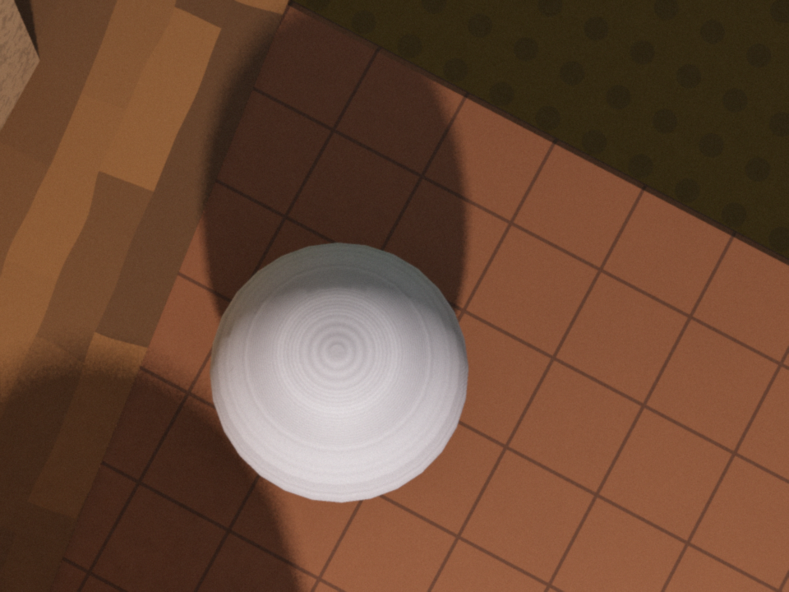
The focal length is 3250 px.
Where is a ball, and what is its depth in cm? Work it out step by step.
Location: (339, 372)
Edges: (218, 416), (460, 328)
Span in the image = √((460 - 218)² + (416 - 328)²) = 258 px
Real span ≈ 5.6 cm
Distance = focal length × real span / span in the image = 3250 × 5.6 / 258 = 70.5 cm
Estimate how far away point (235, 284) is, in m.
0.746
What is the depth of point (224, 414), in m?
0.703
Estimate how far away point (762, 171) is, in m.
1.662
